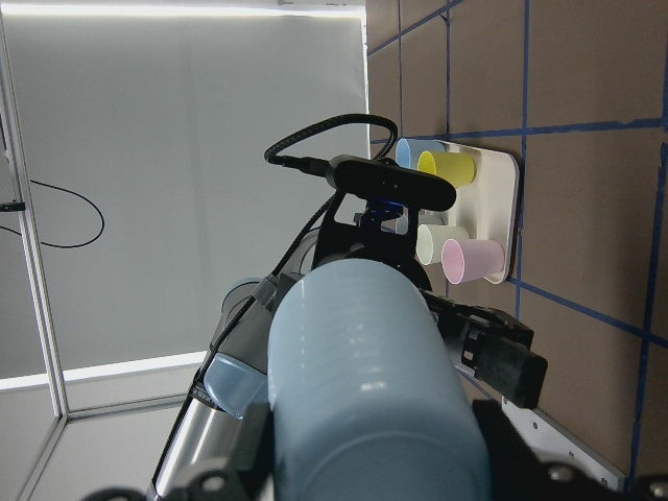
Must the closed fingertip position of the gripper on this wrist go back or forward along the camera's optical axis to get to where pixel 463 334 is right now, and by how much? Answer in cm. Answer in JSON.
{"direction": "forward", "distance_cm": 10.2}

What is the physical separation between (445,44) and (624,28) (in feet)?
1.440

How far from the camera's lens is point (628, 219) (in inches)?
22.30

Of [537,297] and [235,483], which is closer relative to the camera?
[235,483]

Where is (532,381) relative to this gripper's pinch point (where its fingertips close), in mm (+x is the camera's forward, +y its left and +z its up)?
(55, -75, 0)

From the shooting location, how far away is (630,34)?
21.08 inches

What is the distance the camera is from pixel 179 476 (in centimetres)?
46.0

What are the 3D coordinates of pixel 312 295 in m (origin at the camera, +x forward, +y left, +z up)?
(0.182, 0.009, -0.017)

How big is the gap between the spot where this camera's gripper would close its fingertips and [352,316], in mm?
36

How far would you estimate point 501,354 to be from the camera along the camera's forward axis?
0.773 feet

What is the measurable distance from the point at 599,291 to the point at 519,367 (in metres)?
0.476

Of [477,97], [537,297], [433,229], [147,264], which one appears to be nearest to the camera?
[537,297]

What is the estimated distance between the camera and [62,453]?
121.8cm

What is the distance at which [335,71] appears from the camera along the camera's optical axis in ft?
6.861

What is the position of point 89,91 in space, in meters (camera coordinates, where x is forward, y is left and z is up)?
(1.911, 0.974, 0.629)

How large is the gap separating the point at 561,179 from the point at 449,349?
1.639ft

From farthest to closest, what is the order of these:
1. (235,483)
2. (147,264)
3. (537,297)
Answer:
(147,264) > (537,297) > (235,483)

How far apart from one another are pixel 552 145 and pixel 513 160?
0.086m

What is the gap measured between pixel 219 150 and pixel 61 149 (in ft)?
2.032

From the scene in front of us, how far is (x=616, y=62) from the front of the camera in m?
0.559

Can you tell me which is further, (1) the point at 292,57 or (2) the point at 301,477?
(1) the point at 292,57

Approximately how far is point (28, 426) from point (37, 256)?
0.692m

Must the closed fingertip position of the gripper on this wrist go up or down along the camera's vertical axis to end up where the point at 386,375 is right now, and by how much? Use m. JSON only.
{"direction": "up", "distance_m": 0.024}

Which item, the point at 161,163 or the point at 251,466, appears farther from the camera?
the point at 161,163

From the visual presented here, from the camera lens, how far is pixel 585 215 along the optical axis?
63.4 cm

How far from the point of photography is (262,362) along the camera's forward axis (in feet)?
1.351

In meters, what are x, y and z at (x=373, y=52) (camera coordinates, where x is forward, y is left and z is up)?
(1.320, -0.100, 0.538)
